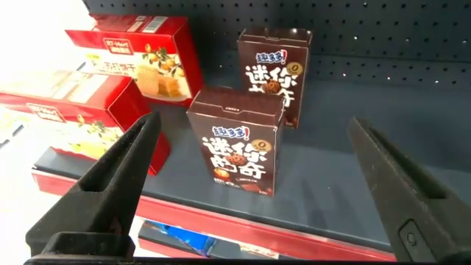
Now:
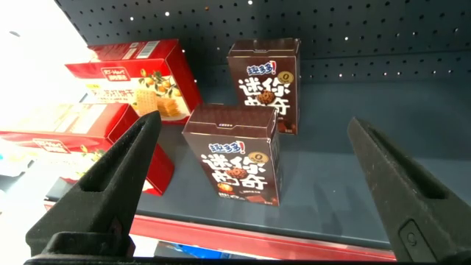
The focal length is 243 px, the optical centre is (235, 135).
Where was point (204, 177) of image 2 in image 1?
[202, 160]
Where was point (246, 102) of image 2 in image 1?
[251, 90]
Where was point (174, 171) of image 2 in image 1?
[170, 153]
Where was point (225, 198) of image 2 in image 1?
[220, 184]
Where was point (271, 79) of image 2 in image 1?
[280, 69]
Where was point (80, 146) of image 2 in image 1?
[77, 116]
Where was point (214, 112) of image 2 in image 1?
[221, 95]
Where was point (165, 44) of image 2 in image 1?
[173, 21]
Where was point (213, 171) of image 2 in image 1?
[212, 155]
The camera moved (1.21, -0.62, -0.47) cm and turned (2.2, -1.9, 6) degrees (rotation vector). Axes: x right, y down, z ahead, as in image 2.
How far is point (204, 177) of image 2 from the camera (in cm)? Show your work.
Same point in image 1: (202, 160)
Lens distortion: small
Without the rotation = (202, 160) rotated by (-2.2, 1.9, -6) degrees = (213, 172)
Shift in x = 213 - 204 = 9 px, too small to triangulate
Depth ~ 38.4 cm
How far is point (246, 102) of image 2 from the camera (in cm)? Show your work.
Same point in image 1: (251, 90)
Lens distortion: small
Without the rotation = (251, 90) rotated by (-2.2, 1.9, -6) degrees = (255, 98)
Shift in x = 255 - 246 = 9 px, too small to triangulate
Depth ~ 37.4 cm
